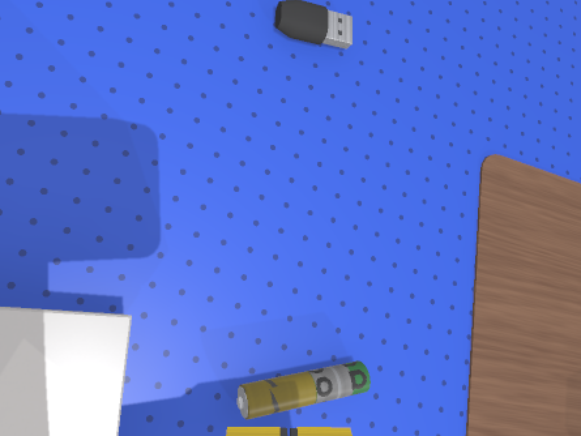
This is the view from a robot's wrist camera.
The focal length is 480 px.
real distance the plug at x=314, y=24 to the battery at x=302, y=389: 5.1 in.
depth to the battery at x=302, y=389: 6.0 in.
the point at x=550, y=392–the point at x=573, y=132 distance: 4.9 in.
the plug at x=314, y=24 camera range: 7.1 in.
